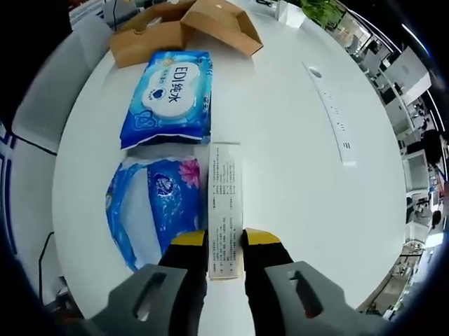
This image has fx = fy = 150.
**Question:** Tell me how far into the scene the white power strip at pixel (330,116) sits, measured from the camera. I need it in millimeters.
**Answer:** 241

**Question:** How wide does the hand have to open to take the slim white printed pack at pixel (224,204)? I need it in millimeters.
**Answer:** 27

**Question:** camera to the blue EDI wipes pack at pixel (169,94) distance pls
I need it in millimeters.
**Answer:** 163

